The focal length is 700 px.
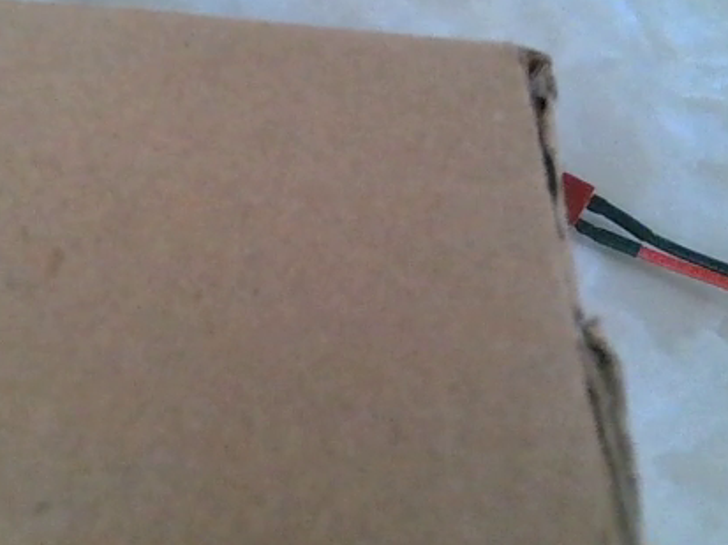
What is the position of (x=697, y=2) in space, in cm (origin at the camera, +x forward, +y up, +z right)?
(24.6, 9.4, 11.5)

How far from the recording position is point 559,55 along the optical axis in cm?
23.3

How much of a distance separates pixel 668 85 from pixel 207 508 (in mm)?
230

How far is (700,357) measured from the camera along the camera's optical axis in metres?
0.205

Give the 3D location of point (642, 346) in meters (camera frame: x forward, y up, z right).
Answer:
(0.205, -0.021, 0.080)

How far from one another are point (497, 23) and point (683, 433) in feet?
0.460

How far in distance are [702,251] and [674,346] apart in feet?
0.106

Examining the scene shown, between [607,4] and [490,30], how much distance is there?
44 millimetres

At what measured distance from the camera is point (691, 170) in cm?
22.5

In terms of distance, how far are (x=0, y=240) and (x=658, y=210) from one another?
0.203m

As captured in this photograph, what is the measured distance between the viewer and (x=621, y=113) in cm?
22.9

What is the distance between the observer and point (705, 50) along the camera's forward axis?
0.240m

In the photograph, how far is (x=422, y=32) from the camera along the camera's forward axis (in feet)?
0.775

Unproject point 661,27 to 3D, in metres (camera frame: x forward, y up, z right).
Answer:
(0.241, 0.084, 0.101)

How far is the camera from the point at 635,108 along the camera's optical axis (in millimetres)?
230

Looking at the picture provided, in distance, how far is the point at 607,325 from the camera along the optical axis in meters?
0.206

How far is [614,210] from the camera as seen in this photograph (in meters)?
0.208
